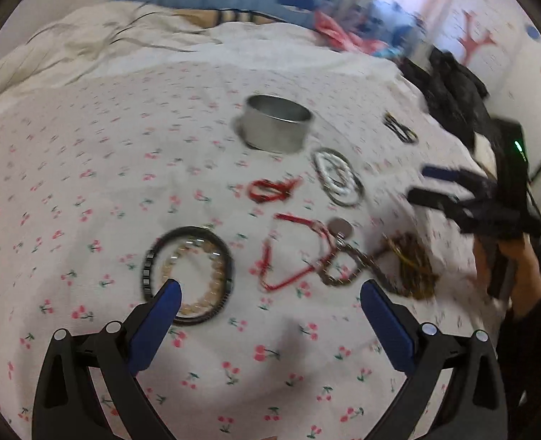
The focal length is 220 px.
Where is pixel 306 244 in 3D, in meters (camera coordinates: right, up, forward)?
(0.034, -0.023, 0.204)

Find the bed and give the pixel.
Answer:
[92, 147]

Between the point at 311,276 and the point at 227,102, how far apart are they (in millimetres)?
299

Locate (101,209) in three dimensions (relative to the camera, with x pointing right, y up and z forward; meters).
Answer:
(-0.148, 0.010, 0.152)

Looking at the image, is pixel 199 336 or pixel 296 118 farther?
pixel 296 118

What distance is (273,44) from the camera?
0.507 metres

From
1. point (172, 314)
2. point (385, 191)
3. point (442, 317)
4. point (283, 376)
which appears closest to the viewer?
point (172, 314)

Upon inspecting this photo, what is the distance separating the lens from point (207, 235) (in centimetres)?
17.8

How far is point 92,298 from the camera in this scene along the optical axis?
11.7 centimetres

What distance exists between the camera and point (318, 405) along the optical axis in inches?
4.46

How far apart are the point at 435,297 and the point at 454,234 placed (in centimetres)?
16.5

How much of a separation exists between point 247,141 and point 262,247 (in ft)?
0.523

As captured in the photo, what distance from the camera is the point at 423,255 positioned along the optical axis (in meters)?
0.229

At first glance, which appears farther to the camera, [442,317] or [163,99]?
[163,99]

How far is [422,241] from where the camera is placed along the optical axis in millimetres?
248

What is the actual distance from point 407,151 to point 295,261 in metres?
0.360

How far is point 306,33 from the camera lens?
2.340 ft

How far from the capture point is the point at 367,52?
772 mm
